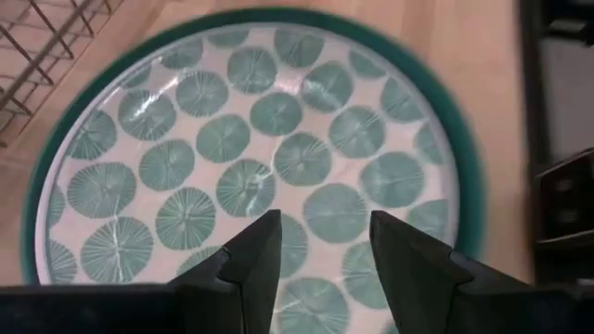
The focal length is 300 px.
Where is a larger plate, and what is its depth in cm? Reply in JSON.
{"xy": [266, 111], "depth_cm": 19.3}
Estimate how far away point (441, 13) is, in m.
0.268
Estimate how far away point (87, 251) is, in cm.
15.9
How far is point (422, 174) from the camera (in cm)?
16.3
